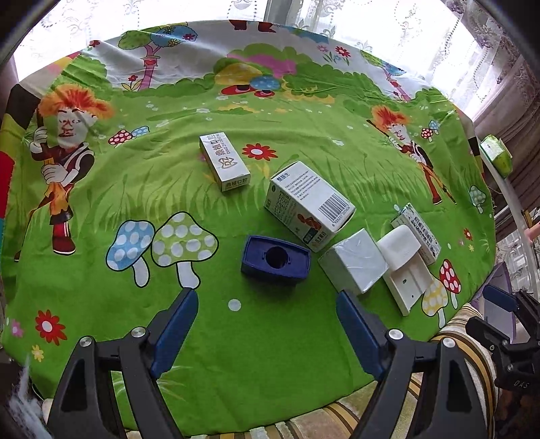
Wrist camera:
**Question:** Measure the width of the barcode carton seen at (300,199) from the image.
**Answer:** 0.068 meters

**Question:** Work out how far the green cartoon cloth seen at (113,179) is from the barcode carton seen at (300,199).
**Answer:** 0.202 meters

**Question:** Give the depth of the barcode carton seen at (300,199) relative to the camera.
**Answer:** 0.159 meters

